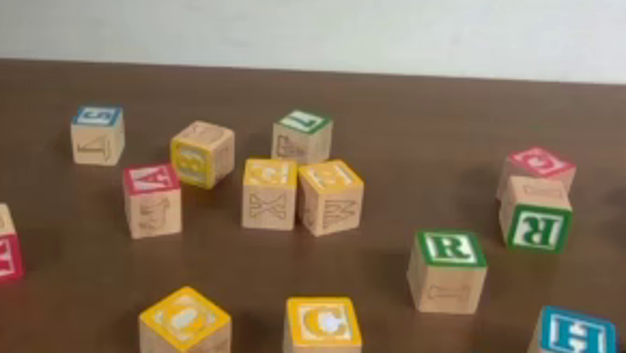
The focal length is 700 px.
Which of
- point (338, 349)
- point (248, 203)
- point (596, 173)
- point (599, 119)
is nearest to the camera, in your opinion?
point (338, 349)

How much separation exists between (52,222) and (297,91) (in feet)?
0.829

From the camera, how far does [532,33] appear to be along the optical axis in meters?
0.619

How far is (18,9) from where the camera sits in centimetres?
58.8

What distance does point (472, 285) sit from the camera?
0.363m

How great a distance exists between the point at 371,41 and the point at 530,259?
26.8 centimetres

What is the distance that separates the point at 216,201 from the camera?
44.1cm

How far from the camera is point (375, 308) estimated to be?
37.0 centimetres

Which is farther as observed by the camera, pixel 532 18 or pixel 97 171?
pixel 532 18

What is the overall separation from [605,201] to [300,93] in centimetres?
24.1

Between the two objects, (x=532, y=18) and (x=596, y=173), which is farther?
(x=532, y=18)

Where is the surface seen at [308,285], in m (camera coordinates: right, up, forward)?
(-0.004, -0.058, 0.382)

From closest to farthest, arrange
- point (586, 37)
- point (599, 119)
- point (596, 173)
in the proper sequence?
point (596, 173) < point (599, 119) < point (586, 37)

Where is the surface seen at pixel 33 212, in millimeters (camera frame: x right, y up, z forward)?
(-173, -22, 414)

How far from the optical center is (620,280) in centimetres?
40.9

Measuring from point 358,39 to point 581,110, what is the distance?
0.189m

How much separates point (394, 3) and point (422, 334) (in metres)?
0.329

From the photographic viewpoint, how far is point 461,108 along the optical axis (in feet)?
1.911

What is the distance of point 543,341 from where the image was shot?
31.9 cm

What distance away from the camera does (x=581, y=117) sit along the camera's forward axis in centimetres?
58.6

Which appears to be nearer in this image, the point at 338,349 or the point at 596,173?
the point at 338,349

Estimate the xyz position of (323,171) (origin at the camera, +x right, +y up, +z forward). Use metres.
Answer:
(0.005, 0.003, 0.421)

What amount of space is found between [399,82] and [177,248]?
29.8 centimetres
